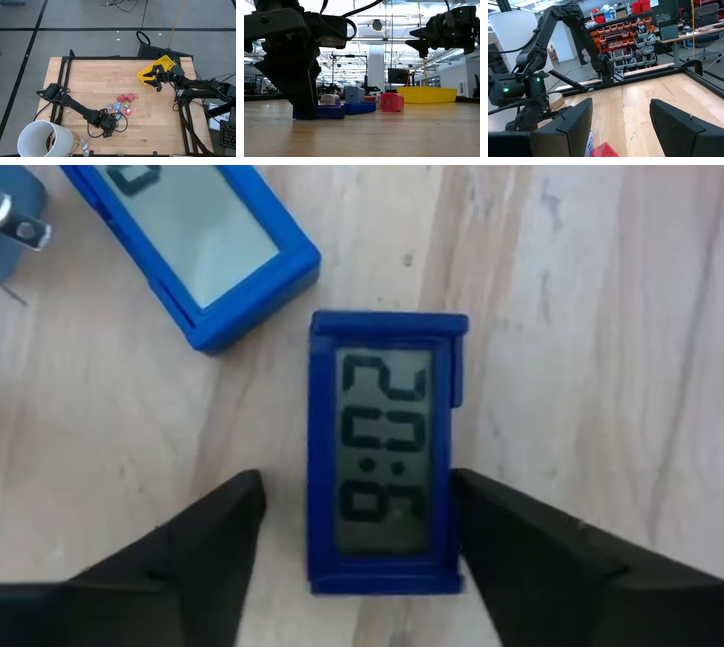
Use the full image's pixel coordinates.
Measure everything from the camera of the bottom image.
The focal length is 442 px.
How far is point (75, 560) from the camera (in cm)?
10.7
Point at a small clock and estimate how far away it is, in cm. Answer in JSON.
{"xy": [385, 448], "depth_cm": 8.8}
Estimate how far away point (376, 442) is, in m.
0.088
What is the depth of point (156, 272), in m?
0.090
